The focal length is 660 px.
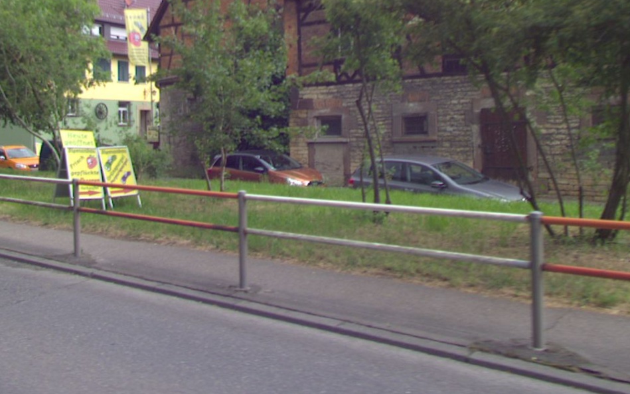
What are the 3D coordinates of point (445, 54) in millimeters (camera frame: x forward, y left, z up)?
(8593, -1654, 1783)

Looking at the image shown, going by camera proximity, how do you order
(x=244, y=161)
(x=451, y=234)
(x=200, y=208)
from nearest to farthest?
(x=451, y=234)
(x=200, y=208)
(x=244, y=161)

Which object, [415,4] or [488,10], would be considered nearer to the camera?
[488,10]

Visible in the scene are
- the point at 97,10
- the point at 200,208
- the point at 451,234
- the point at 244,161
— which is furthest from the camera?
the point at 244,161

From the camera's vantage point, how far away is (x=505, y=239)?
799 centimetres

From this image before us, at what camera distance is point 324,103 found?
22203mm

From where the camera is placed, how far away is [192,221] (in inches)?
367

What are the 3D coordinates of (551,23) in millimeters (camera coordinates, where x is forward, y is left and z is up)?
(6193, -2128, 1540)

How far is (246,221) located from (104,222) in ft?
6.89

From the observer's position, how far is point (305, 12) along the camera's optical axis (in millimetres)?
22274

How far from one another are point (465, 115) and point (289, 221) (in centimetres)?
1221

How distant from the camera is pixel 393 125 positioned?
21.0 metres

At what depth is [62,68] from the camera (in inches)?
508

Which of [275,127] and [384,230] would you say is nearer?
[384,230]

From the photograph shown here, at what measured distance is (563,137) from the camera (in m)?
18.6

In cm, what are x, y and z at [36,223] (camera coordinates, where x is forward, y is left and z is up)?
(983, 427, -41)

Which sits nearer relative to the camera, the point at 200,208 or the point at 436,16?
the point at 436,16

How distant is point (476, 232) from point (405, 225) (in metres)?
0.91

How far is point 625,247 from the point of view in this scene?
758cm

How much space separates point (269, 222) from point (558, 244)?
3.47m

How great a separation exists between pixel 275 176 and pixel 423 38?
368 inches

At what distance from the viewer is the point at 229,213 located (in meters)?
9.33

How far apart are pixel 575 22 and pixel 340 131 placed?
1617cm
